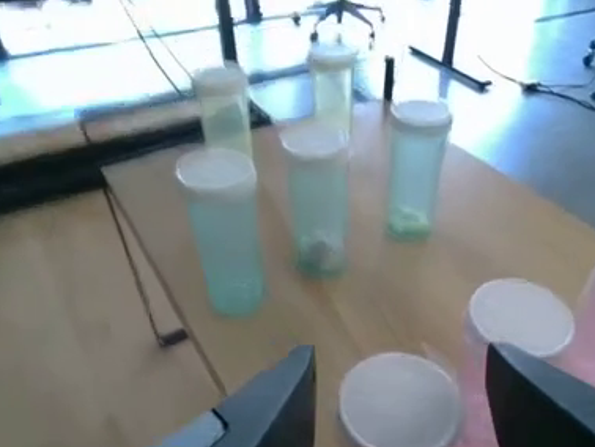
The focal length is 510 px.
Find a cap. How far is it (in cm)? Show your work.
Position in the image: (216, 173)
Endpoints: (177, 173), (255, 173)
Size in pixels = 255 - 177 = 78 px
Real size ≈ 2.6 cm
Distance = focal length · real size / size in pixels = 510 · 2.6 / 78 = 17.0 cm
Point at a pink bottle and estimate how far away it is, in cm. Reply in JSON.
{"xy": [517, 314], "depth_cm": 13.5}
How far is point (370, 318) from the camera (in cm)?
20.9
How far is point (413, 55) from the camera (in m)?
3.189
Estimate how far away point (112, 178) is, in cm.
27.7
